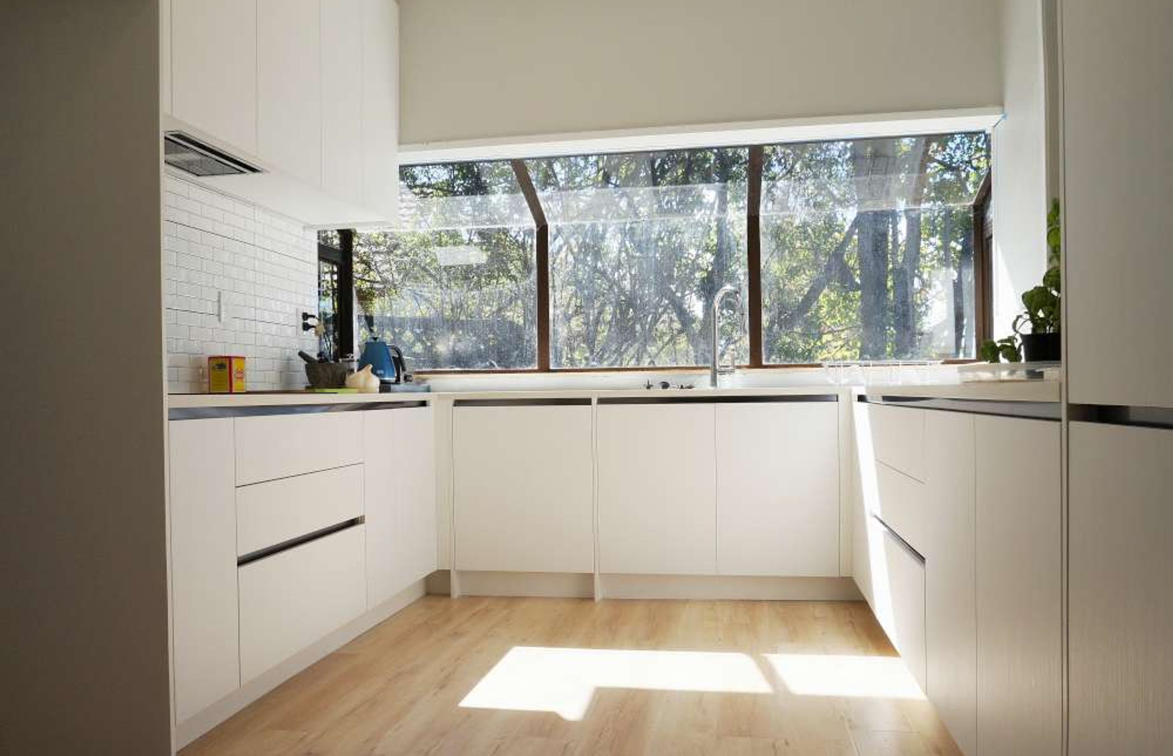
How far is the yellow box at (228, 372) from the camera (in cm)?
316.0
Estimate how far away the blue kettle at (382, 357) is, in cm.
402.0
